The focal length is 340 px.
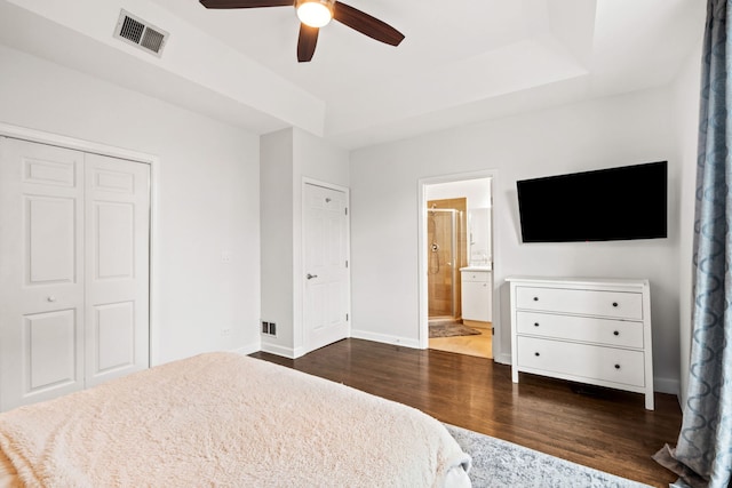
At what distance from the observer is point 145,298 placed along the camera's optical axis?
299cm

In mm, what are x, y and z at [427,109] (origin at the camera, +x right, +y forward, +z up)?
(600, 3346, 1324)

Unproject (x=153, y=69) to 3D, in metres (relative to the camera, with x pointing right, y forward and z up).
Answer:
(-1.58, 2.54, 1.30)

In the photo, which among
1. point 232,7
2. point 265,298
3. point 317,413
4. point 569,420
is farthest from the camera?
point 265,298

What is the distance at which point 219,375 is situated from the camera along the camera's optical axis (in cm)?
156

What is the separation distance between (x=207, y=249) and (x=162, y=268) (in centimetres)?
46

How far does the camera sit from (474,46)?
2.86 meters

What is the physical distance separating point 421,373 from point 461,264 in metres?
2.79

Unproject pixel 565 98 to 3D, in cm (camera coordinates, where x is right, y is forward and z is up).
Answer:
(181, 309, 132)

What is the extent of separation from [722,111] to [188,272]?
3.91 meters

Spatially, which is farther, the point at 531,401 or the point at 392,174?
the point at 392,174

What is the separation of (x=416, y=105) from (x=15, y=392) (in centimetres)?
388

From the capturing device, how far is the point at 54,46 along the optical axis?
226 cm

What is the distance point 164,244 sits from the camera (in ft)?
10.2

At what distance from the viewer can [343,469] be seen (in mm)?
929

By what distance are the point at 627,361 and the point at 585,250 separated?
99 cm

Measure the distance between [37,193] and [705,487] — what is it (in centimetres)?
432

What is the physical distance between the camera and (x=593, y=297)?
271 centimetres

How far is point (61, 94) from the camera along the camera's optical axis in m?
2.49

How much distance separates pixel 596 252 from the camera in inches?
121

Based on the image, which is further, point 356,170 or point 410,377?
point 356,170

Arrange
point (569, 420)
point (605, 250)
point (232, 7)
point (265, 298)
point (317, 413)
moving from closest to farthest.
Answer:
point (317, 413)
point (232, 7)
point (569, 420)
point (605, 250)
point (265, 298)

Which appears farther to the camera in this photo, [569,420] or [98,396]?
[569,420]
